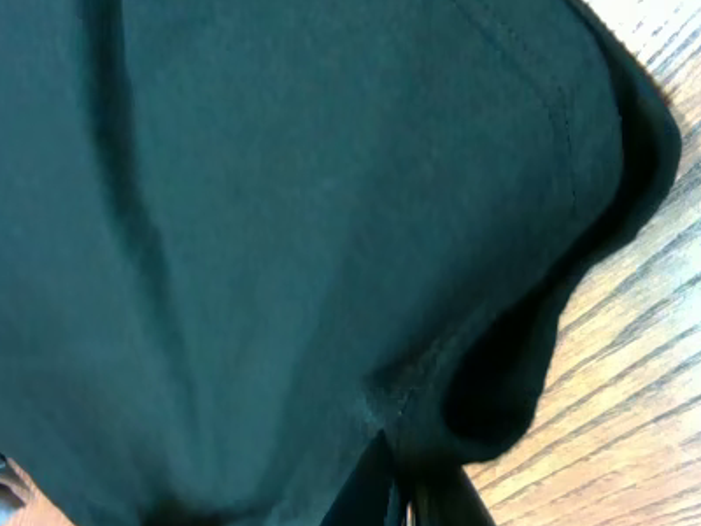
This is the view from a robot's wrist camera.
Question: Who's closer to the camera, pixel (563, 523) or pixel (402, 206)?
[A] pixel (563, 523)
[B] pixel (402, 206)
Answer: B

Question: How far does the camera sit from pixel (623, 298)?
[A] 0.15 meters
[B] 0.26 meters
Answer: A

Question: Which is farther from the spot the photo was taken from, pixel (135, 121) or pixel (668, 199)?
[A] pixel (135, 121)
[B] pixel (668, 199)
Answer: A

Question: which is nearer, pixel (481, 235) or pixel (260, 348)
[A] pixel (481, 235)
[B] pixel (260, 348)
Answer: A

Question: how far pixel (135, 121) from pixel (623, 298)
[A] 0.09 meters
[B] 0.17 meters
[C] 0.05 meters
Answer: B

